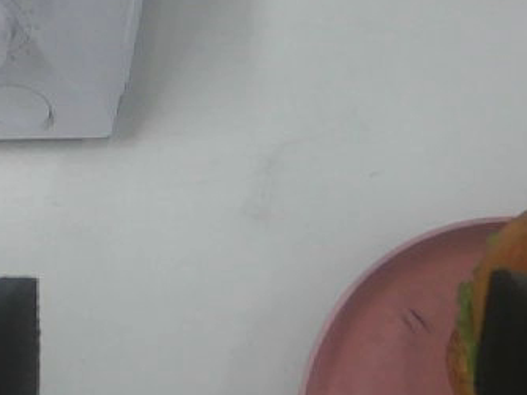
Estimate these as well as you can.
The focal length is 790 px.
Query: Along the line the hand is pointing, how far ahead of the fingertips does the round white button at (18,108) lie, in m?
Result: Approx. 0.289 meters.
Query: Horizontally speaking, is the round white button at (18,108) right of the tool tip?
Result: No.
